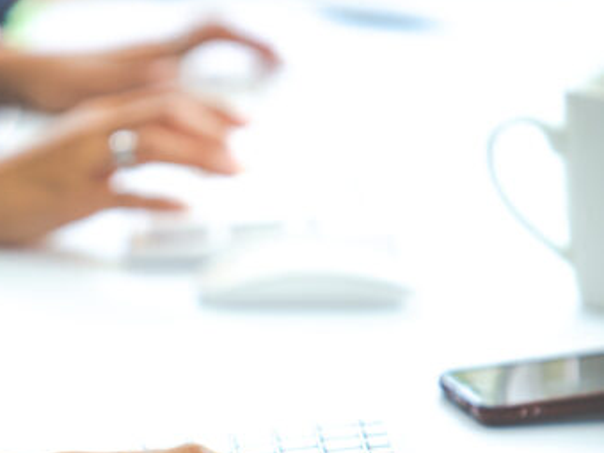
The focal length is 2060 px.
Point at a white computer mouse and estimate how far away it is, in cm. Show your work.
Position in the image: (301, 274)
Edges: (201, 274), (402, 278)
Span in pixels = sqrt((402 - 201)**2 + (278 - 274)**2) = 201 px
Physical span ~ 10.2 cm
Depth = focal length * physical span / span in pixels = 2060 * 10.2 / 201 = 104.5 cm
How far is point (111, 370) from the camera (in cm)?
99.2
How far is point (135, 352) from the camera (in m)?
1.011
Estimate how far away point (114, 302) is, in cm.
107.4
